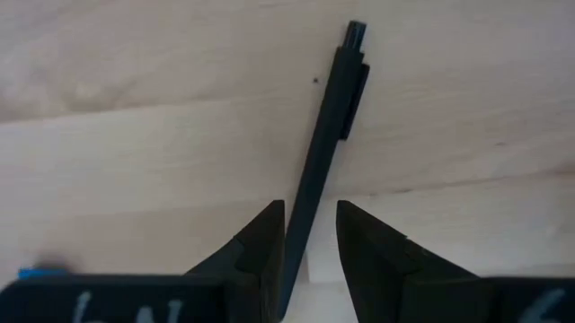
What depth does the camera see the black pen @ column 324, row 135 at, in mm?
approximately 112 millimetres

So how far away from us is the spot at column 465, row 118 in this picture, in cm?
approximately 11.3 centimetres

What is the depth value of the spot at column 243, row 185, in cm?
approximately 12.5 centimetres

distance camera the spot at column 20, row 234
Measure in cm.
approximately 13.8 centimetres

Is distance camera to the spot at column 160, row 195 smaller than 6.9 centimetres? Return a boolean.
false

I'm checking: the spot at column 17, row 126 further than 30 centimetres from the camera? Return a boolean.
false

